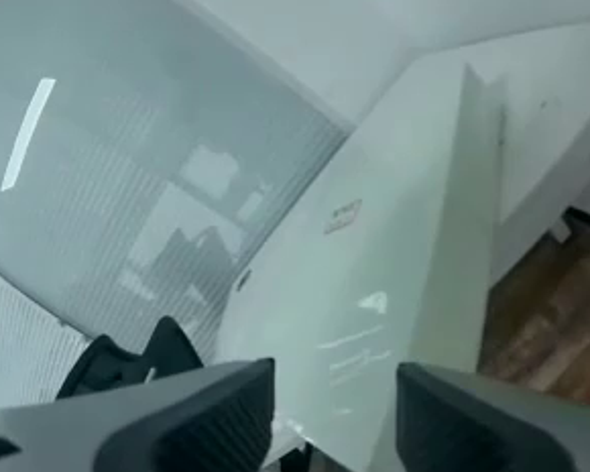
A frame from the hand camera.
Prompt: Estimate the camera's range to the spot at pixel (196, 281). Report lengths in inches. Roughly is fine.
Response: In camera coordinates, the spot at pixel (196, 281) has a depth of 38 inches.

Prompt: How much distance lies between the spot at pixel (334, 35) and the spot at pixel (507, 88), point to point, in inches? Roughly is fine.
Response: The segment joining the spot at pixel (334, 35) and the spot at pixel (507, 88) has a length of 22 inches.

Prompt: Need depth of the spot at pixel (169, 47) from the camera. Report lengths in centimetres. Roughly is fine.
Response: Along the camera's viewing axis, the spot at pixel (169, 47) is 69 centimetres out.

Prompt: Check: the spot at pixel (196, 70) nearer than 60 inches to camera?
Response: yes

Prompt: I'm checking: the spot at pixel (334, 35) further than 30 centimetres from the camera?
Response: yes

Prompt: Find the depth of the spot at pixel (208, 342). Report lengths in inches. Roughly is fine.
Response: The camera sees the spot at pixel (208, 342) at a depth of 42 inches.

